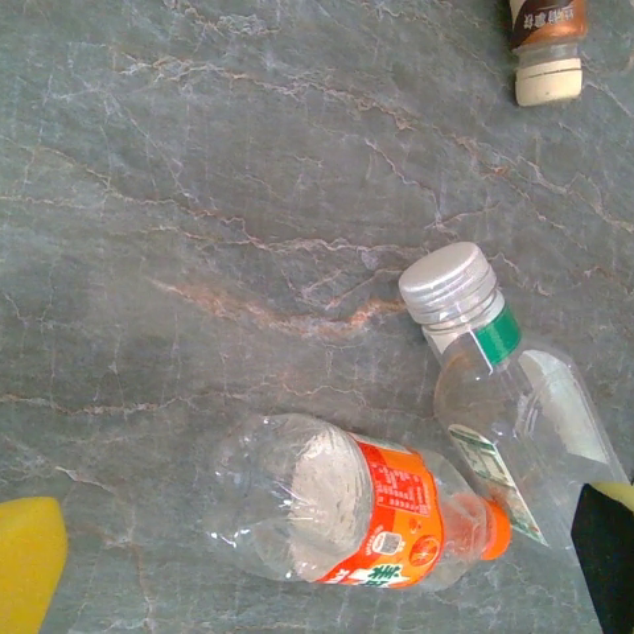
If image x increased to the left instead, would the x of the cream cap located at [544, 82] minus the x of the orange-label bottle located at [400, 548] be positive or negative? Negative.
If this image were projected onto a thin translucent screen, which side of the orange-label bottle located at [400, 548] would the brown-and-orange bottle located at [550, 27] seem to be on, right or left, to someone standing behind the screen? Left.
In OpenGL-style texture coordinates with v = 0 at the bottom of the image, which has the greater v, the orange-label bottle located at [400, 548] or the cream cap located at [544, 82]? The cream cap.
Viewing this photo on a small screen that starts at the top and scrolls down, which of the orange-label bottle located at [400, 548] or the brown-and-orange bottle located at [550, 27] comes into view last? The orange-label bottle.
